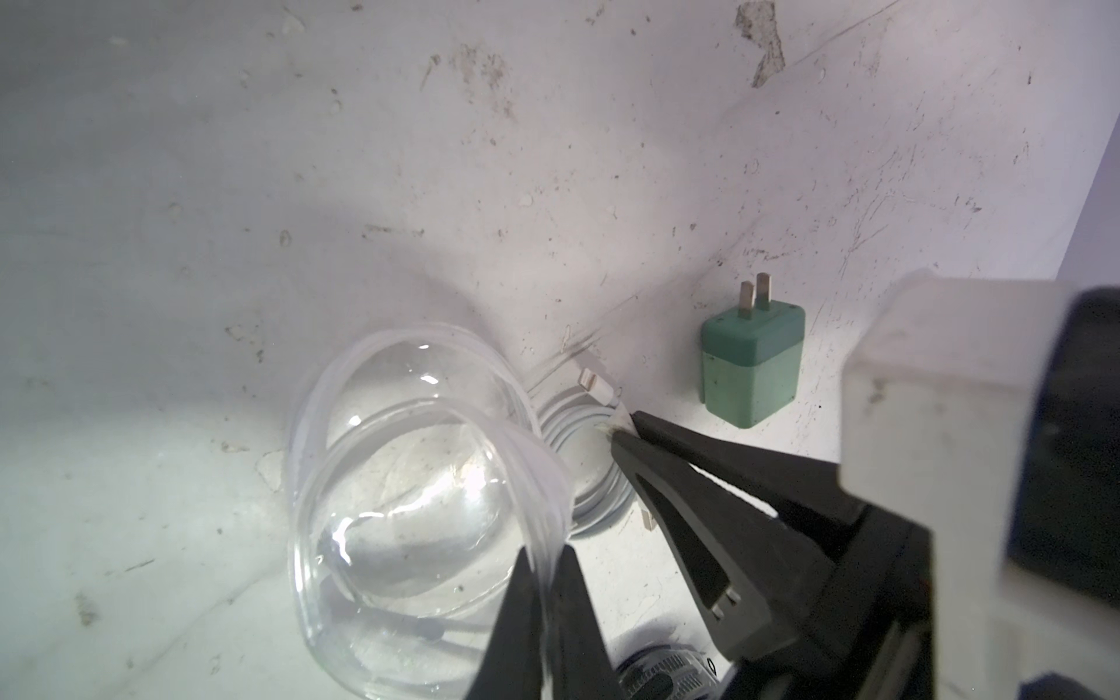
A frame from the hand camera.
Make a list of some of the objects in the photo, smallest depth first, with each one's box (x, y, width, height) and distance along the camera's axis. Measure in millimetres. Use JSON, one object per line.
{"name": "green power adapter", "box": [701, 273, 104, 155], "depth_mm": 164}
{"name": "coiled white cable", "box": [541, 370, 93, 167], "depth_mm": 178}

